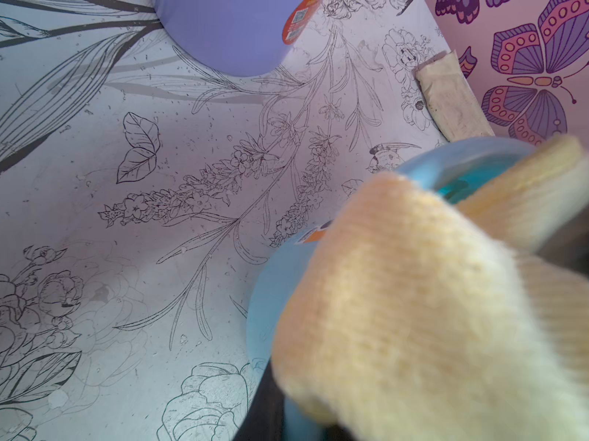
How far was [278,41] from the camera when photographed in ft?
0.80

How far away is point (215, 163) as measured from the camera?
10.34 inches

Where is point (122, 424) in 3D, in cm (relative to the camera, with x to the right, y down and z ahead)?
(-13.6, 15.2, 20.5)

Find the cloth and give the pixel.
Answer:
(422, 305)

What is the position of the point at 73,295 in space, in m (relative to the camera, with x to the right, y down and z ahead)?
(-0.175, 0.056, 0.205)

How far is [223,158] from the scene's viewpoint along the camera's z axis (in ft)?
0.88

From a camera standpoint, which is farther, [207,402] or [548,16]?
[548,16]

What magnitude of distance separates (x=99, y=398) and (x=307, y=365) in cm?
23.1

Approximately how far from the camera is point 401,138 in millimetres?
377

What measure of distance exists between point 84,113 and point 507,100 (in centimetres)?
68.8

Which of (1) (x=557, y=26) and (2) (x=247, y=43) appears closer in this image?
(2) (x=247, y=43)

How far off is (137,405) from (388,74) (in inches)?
19.39

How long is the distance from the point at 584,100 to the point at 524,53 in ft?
0.41

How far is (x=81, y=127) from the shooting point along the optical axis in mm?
223

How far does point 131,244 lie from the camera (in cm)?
22.5

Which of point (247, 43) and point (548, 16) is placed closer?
point (247, 43)

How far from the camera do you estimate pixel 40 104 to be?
0.21 metres

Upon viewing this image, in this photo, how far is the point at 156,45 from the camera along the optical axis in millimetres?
257
